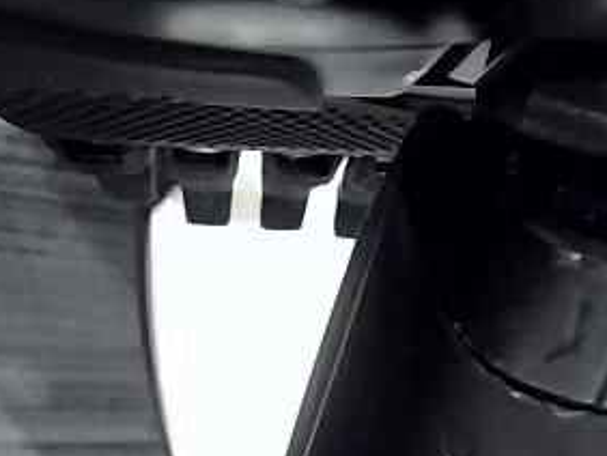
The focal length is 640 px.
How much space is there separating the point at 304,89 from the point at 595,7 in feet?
0.079

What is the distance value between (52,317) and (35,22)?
2.023 feet

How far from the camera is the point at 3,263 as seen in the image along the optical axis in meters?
0.594

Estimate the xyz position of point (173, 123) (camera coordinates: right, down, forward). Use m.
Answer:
(-0.018, -0.013, 0.089)

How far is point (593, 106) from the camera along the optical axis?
0.169 feet

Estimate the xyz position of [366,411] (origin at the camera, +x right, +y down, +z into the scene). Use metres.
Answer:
(0.005, 0.016, 0.053)

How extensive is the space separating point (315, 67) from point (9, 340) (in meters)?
0.629

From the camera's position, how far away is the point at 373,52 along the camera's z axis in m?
0.055

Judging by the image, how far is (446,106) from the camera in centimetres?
6.5

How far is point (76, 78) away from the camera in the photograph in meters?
0.061

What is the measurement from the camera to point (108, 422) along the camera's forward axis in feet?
2.148

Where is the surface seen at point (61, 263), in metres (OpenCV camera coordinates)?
(-0.233, 0.036, 0.614)

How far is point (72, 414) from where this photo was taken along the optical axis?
2.093 feet

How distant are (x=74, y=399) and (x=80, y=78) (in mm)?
643

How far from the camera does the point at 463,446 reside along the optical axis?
4.8cm

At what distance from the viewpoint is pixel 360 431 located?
5.3 cm
